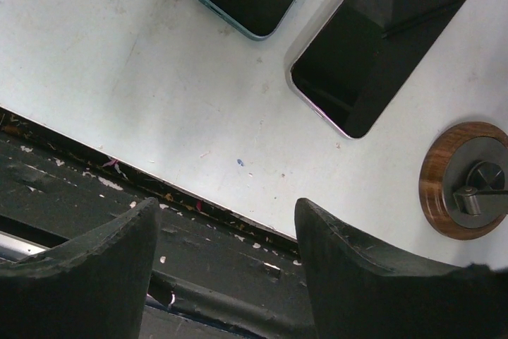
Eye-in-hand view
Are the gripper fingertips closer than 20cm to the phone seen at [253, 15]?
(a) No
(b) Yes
b
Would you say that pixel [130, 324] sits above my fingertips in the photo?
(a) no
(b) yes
a
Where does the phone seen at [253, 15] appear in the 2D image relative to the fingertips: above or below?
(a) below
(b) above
b
